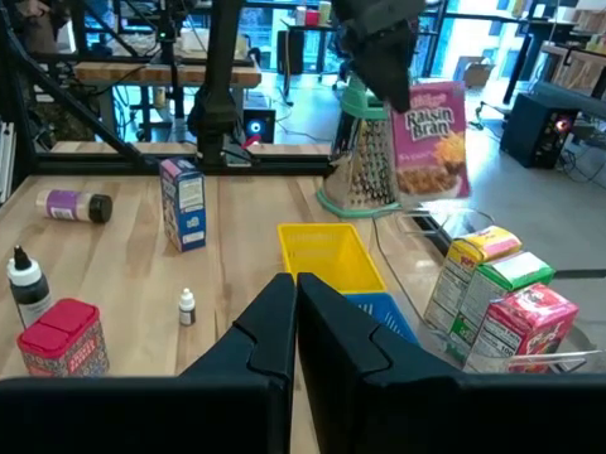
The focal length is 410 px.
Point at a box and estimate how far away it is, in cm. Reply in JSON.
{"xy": [181, 177], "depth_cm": 55.7}
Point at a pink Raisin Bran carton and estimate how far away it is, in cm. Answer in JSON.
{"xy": [431, 126], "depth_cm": 41.6}
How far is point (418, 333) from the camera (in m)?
0.498
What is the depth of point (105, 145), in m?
0.906
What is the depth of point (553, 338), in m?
0.350
